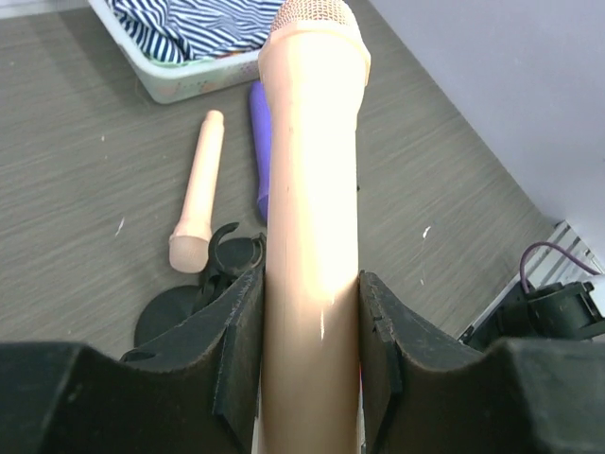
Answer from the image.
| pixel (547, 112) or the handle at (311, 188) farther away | Pixel (547, 112) |
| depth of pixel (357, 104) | 6.6 inches |
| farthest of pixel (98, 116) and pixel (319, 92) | Pixel (98, 116) |
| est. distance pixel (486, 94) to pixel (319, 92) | 30.0 inches |
